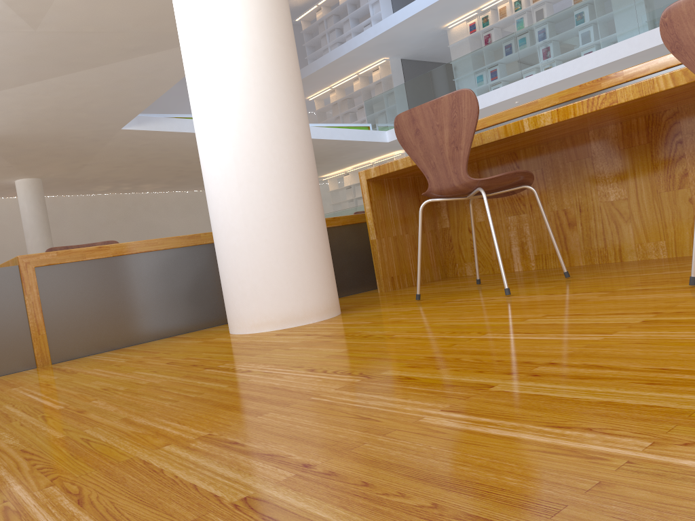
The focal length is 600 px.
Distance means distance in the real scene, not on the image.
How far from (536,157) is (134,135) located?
7906mm

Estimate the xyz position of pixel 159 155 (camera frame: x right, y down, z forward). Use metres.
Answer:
(-3.34, -1.86, 10.69)

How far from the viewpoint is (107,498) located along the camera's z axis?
69 cm

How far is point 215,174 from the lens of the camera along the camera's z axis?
2.13m

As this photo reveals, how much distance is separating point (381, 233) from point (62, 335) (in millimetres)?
1474

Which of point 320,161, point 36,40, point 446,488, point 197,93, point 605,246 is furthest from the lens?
point 320,161

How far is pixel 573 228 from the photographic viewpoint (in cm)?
260

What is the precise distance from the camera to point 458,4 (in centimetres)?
1057

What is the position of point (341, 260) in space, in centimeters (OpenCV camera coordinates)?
(-3, 0, 309)

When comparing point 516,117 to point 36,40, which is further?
point 36,40

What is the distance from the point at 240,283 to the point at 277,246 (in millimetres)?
191

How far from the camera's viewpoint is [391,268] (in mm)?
2963

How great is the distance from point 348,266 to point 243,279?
1070mm

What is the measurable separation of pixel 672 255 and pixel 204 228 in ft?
42.8

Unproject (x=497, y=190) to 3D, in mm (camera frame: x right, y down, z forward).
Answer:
(570, -265, 2294)

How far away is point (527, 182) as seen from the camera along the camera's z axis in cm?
221

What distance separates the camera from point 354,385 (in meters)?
1.06

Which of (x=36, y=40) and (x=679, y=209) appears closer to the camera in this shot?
(x=679, y=209)

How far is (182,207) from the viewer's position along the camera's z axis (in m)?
14.2

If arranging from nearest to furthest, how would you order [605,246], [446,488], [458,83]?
[446,488] → [605,246] → [458,83]

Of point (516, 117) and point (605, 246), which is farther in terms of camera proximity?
point (516, 117)

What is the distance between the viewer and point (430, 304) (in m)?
2.08

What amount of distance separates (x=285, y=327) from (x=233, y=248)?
1.09 feet
